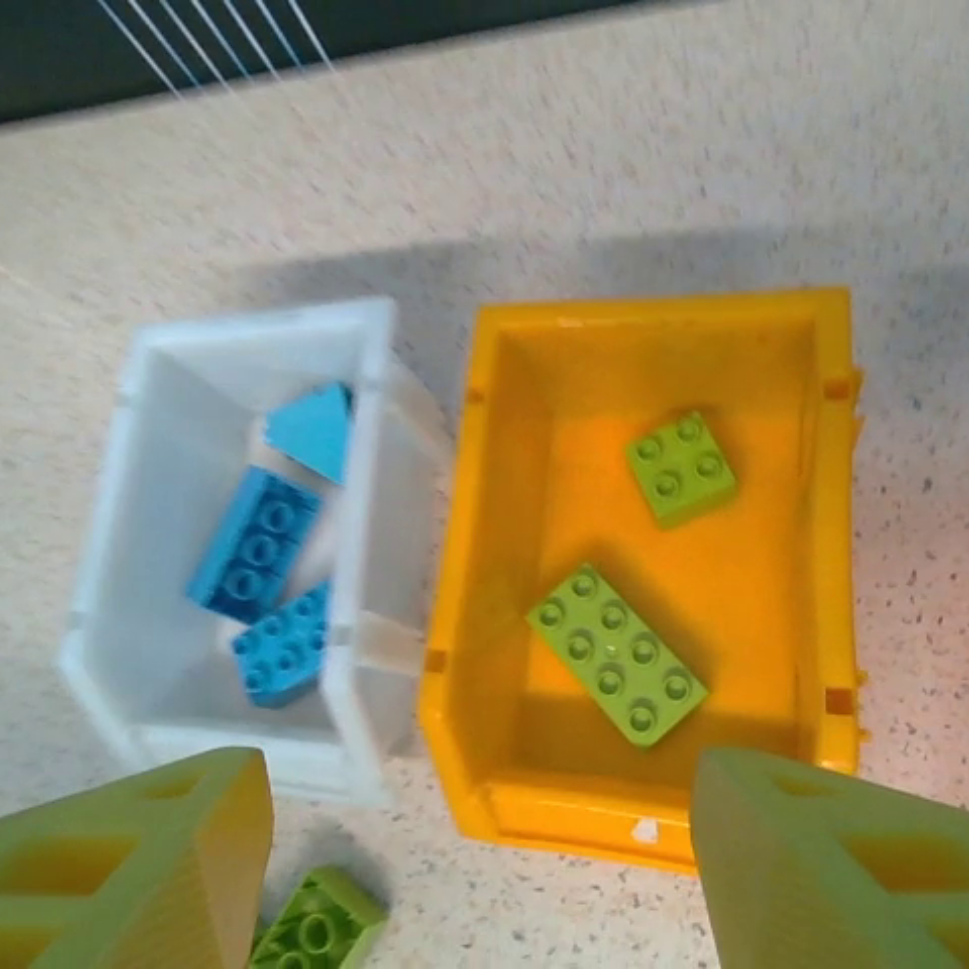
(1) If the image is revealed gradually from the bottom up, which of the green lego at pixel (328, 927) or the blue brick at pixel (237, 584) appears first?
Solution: the green lego
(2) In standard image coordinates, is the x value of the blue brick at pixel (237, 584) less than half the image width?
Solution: yes
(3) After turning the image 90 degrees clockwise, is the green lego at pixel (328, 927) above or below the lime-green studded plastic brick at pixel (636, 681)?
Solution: above
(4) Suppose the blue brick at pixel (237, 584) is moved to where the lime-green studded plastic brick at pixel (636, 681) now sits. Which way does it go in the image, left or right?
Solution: right
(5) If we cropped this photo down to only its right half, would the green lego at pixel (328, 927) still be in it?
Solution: no
